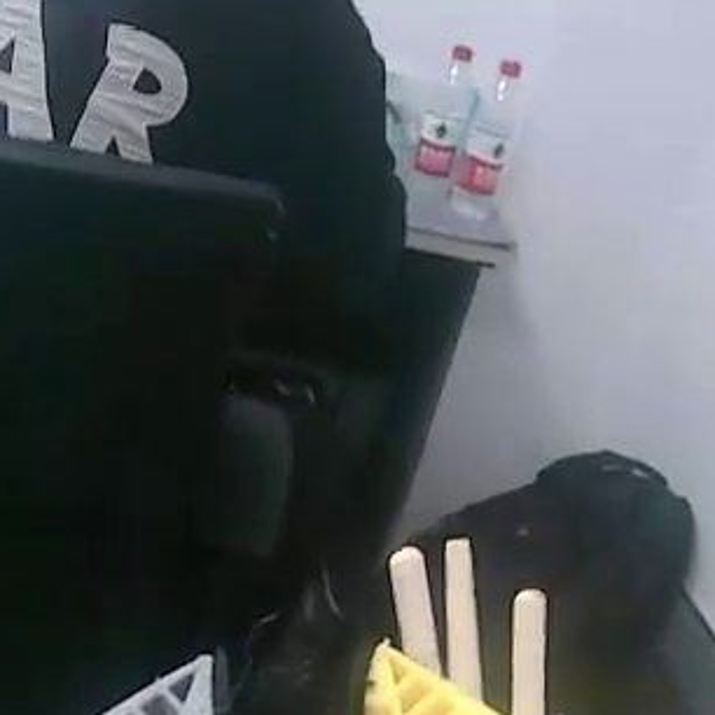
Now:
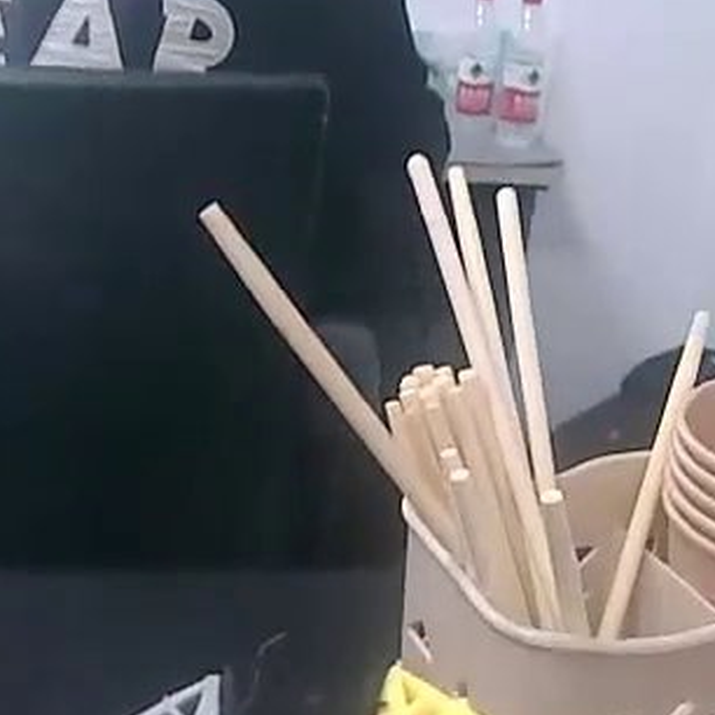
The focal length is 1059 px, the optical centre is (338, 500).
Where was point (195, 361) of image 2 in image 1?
[75, 472]
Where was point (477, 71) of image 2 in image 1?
[442, 131]
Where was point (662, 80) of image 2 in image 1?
[631, 182]
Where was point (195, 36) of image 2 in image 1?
[139, 87]
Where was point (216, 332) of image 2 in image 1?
[106, 446]
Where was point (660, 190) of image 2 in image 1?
[610, 295]
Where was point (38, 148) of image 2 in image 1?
out of view
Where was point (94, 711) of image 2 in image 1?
out of view
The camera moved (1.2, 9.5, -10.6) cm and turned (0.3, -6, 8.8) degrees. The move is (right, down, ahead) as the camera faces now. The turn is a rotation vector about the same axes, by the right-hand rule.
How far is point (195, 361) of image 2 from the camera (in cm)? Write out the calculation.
Same point in image 1: (75, 472)
Lens distortion: small
Corrected for the turn = (75, 472) rotated by (-0.3, 6, -8.8) degrees = (189, 509)
Disparity in y = 509 - 361 = 148 px
Pixels from centre = 509 - 500 = 9 px
Depth = (focal length * move down - pixels from centre * move ahead) / disparity = (1059 * 9.5 - 9 * (-10.6)) / 148 = (10060.5 - (-95.4)) / 148 = 10155.9 / 148 = 68.6 cm
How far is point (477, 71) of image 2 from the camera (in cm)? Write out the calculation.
Same point in image 1: (442, 131)
Lens distortion: small
Corrected for the turn = (442, 131) rotated by (-0.3, 6, -8.8) degrees = (496, 112)
Disparity in y = 112 - 71 = 41 px
Pixels from centre = 112 - 500 = -388 px
Depth = (focal length * move down - pixels from centre * move ahead) / disparity = (1059 * 9.5 - (-388) * (-10.6)) / 41 = (10060.5 - 4112.8) / 41 = 5947.7 / 41 = 145.1 cm
